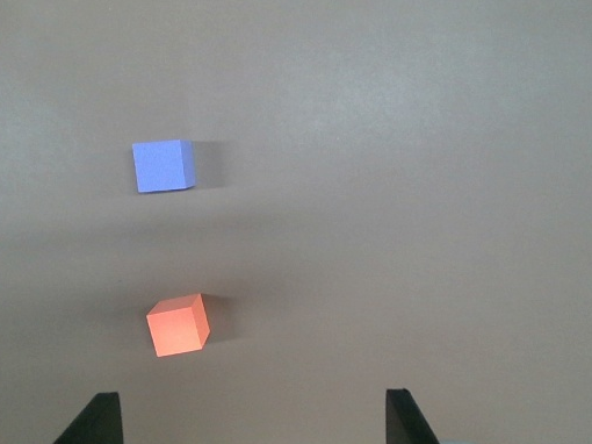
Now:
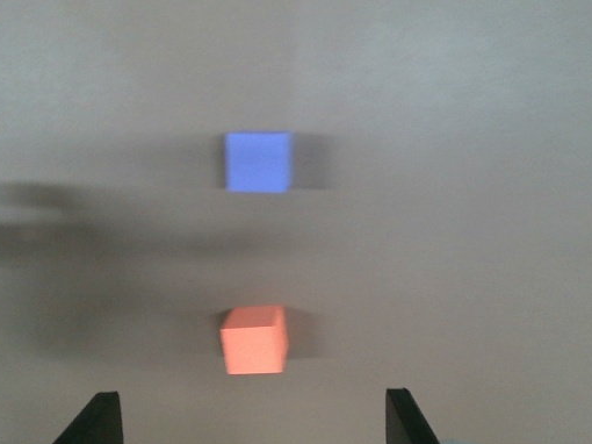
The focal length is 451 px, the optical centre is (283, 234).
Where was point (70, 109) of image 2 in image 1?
out of view
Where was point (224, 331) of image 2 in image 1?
[148, 318]
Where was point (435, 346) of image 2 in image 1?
[338, 314]
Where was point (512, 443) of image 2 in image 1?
[418, 394]
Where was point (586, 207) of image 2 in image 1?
[436, 178]
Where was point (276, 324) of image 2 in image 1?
[196, 308]
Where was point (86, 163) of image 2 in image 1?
[17, 185]
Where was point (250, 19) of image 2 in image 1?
[146, 52]
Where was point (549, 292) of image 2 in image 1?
[422, 253]
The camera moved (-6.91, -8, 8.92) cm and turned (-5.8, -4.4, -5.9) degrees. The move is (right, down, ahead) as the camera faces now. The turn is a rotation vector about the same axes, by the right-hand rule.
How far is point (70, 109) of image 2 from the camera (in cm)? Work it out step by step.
Same point in image 1: out of view, so can't triangulate
Depth by eye ≈ 52.5 cm
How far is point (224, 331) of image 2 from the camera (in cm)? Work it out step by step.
Same point in image 1: (148, 318)
Lens distortion: small
Corrected for the turn = (148, 318) rotated by (5.8, 4.4, 5.9) degrees = (181, 258)
Parallax in y = 258 - 331 = -73 px
Pixels from centre = 258 - 234 = 24 px
Depth = (focal length * move down - pixels from centre * move ahead) / parallax = (451 * (-8) - 24 * 8.92) / (-73) = (-3608 - 214.08) / (-73) = -3822.08 / (-73) = 52.4 cm
